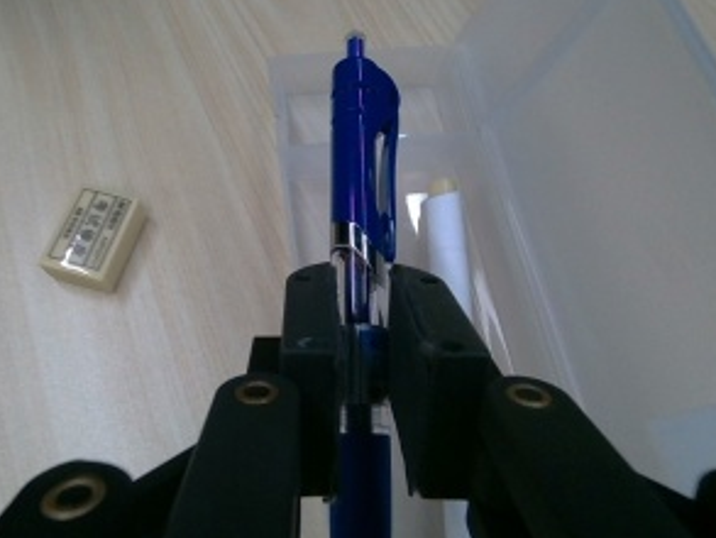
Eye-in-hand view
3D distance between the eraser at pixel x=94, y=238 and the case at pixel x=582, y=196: 15.0 centimetres
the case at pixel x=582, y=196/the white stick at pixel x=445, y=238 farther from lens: the white stick
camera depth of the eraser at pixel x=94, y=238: 16.6 centimetres
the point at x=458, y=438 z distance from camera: 6.7 centimetres
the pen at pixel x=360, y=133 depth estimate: 10.3 centimetres
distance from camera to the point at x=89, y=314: 16.8 centimetres
